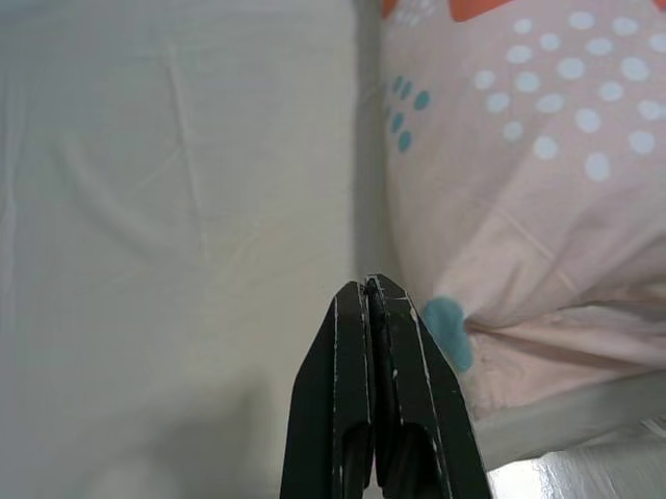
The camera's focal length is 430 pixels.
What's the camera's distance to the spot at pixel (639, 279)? approximately 0.217 metres
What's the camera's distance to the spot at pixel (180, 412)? approximately 0.363 metres
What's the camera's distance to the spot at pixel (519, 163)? approximately 0.228 metres
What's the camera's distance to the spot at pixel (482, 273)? approximately 0.223 metres
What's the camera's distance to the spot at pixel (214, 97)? approximately 0.495 metres
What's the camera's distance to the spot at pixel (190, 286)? approximately 0.405 metres
